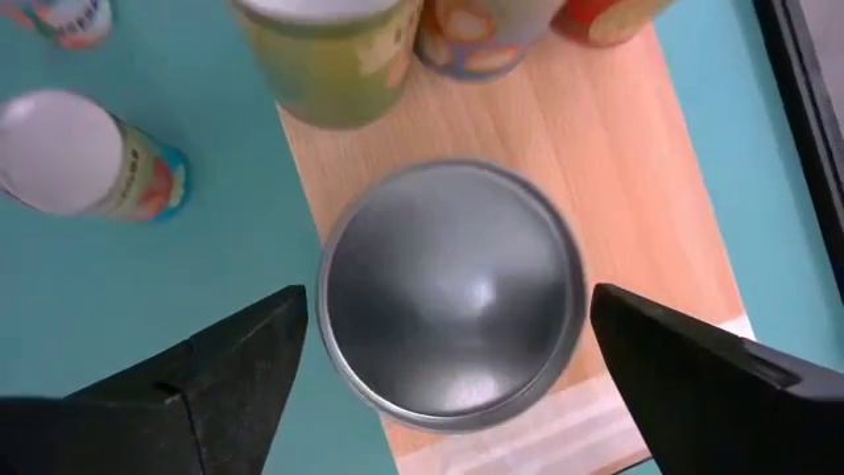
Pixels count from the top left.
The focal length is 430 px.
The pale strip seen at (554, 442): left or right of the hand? right
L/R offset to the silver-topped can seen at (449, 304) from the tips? left: 0.2 centimeters
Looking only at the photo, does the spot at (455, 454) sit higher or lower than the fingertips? lower
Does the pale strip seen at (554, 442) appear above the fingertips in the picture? no
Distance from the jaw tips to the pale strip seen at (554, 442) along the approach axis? roughly 6.4 centimeters
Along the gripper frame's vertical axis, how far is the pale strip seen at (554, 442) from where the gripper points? down: 11.3 centimeters
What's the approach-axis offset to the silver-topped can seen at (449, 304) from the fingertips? roughly 1.3 centimeters
